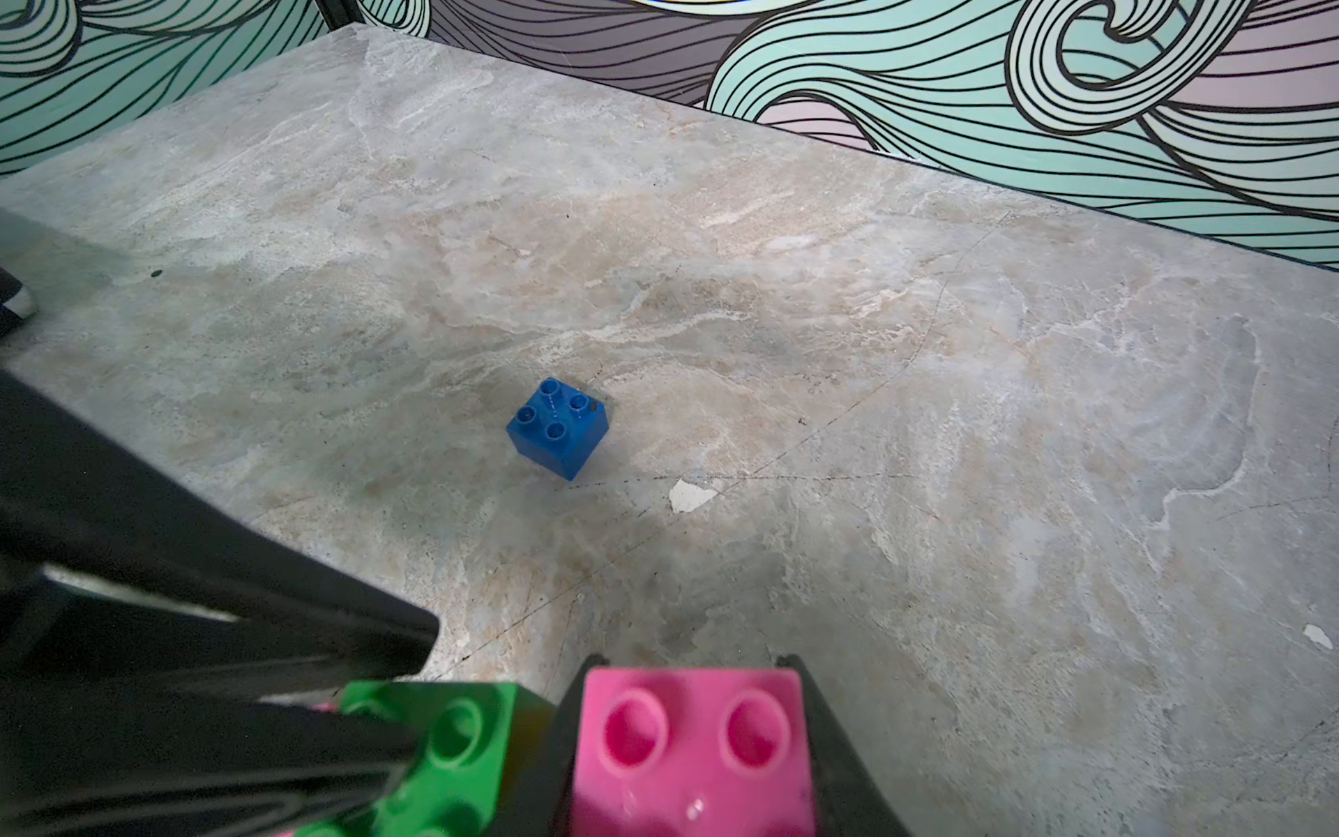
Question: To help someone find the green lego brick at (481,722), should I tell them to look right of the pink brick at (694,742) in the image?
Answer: no

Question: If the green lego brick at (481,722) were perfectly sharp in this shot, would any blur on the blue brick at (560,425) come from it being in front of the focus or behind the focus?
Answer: behind the focus

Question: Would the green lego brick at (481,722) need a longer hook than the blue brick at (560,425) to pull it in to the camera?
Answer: no

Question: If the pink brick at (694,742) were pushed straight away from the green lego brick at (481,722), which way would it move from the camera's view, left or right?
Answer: right

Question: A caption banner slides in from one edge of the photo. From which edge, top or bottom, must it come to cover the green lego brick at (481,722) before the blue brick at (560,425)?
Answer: bottom

